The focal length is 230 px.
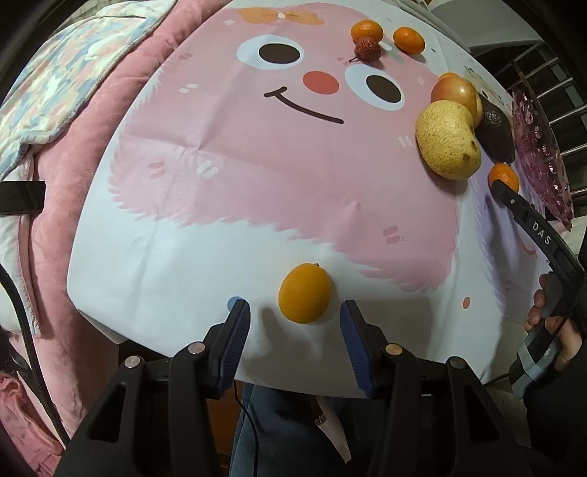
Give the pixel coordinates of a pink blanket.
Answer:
[73,128]

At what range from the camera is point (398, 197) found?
0.165 meters

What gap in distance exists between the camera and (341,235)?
156 millimetres

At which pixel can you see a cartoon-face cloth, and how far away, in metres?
[257,165], 0.151 metres

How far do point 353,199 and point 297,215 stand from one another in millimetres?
44

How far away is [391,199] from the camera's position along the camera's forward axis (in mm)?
164

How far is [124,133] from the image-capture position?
13.6 centimetres

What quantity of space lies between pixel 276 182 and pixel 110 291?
15.2 cm

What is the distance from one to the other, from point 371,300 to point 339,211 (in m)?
0.069

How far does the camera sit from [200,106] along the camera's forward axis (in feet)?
0.483

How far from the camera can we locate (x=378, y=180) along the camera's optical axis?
163mm

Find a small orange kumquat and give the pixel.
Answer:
[305, 292]

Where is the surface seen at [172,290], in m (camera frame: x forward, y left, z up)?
(0.137, 0.082, -0.028)

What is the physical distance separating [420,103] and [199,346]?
0.285 meters

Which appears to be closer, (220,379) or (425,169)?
(220,379)

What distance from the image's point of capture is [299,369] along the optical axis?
0.146 meters

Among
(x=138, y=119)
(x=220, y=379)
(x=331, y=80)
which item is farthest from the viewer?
(x=331, y=80)

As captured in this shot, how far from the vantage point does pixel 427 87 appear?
187 millimetres

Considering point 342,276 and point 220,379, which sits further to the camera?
point 342,276

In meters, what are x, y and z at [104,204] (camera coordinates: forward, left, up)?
(0.132, 0.151, 0.036)
